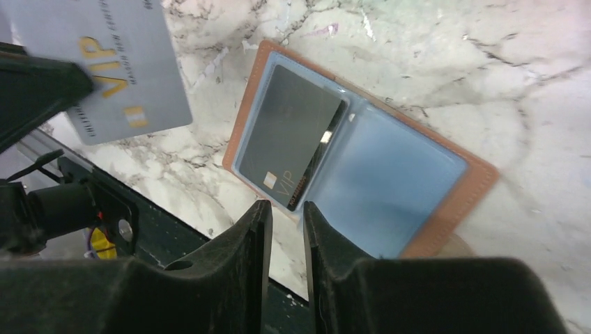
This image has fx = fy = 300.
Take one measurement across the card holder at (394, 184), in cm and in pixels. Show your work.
Actual size ≈ 16.2 cm
Edge pixels: (241, 103), (454, 226)
Apparent size = √((454 - 241)² + (226 - 103)²) = 246 px
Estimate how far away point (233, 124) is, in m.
0.238
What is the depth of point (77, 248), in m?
0.476
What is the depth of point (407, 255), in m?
0.174
